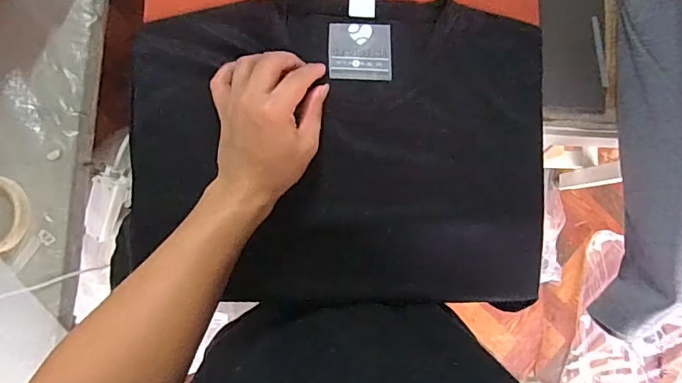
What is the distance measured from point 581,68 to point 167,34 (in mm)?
494

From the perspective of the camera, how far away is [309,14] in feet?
1.63

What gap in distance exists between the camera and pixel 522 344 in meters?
1.42

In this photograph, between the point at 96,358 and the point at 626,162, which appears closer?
the point at 96,358

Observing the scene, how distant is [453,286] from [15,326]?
507 millimetres

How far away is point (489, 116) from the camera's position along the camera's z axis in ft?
1.64

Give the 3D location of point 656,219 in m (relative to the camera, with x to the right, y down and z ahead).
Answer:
(0.363, 0.032, 0.540)

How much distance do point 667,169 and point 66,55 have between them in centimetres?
73.0

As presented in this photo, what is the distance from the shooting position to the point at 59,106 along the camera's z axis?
62.2 cm

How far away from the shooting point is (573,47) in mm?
604

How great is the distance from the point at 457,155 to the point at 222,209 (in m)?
0.25

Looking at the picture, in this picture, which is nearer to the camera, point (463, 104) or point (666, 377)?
point (463, 104)

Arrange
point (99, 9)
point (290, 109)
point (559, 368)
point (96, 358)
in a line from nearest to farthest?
point (96, 358), point (290, 109), point (99, 9), point (559, 368)

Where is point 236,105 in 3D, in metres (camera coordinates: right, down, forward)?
(-0.091, -0.076, 0.432)

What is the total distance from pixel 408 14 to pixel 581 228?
4.073ft

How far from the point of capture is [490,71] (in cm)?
49.9

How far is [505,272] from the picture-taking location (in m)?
0.50

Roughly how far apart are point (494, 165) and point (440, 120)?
0.245 feet

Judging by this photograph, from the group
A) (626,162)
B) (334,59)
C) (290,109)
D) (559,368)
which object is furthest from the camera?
(559,368)

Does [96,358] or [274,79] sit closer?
[96,358]

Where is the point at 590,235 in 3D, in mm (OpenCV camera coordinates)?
(772, 135, 1469)

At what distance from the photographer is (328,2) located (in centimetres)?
49.6

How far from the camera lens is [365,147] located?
1.661ft
